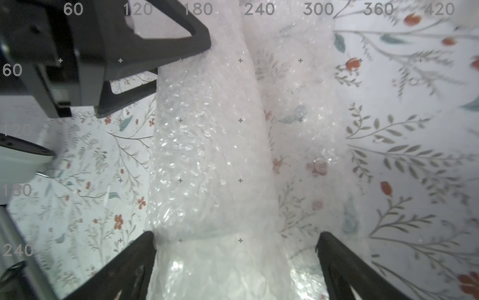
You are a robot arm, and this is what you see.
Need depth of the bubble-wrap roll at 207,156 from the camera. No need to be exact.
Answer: Around 0.10 m
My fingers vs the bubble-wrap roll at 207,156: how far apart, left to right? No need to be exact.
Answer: 0.02 m left
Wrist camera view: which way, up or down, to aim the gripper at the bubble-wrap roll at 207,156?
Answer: Up
